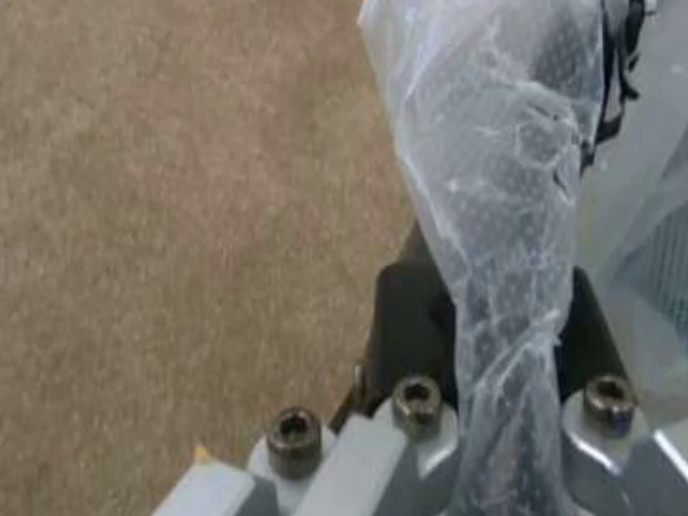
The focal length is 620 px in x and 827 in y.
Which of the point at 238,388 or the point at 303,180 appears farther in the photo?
the point at 303,180

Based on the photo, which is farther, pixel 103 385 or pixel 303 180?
pixel 303 180

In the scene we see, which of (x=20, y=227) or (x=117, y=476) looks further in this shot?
(x=20, y=227)

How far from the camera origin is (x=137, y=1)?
23.13 inches

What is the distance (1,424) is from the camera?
0.377 meters

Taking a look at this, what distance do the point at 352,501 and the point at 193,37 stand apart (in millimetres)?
552

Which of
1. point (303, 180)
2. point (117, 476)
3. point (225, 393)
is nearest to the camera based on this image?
point (117, 476)

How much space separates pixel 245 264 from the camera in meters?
0.473

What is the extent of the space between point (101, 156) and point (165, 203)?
0.057 metres

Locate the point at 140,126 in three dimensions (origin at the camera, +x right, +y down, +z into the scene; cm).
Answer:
(-16.3, -8.0, 51.5)

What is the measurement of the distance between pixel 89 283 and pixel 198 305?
7.1 cm

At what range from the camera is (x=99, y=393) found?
1.308ft

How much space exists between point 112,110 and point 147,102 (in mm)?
28

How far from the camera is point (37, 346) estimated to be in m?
0.404

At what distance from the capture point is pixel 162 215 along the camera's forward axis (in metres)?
0.477

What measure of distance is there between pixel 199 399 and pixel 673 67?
345 mm

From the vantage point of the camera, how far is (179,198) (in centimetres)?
48.8

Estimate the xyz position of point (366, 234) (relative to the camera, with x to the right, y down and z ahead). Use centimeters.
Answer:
(2.0, -1.5, 51.7)

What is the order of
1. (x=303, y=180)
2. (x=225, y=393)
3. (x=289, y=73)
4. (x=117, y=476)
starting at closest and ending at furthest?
(x=117, y=476) → (x=225, y=393) → (x=303, y=180) → (x=289, y=73)

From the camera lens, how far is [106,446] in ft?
1.260

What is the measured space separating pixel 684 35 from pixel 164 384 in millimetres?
358

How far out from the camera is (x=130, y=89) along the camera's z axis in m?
0.530

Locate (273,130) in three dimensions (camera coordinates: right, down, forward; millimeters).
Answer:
(-60, -85, 551)
